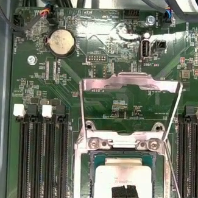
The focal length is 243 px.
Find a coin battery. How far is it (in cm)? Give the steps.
Location: (62, 42)
Opposite edges: (55, 30), (68, 55)
Apparent size = sqrt((68 - 55)**2 + (55 - 30)**2) = 28 px
Real size ~ 2.2 cm
Depth = focal length * real size / apparent size = 243 * 2.2 / 28 = 19.1 cm
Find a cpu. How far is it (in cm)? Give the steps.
Location: (121, 176)
Opposite edges: (94, 184), (152, 184)
Apparent size = 152 - 94 = 58 px
Real size ~ 4.4 cm
Depth = focal length * real size / apparent size = 243 * 4.4 / 58 = 18.4 cm
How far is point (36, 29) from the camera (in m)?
0.194
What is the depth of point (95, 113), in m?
0.192
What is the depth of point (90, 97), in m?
0.193
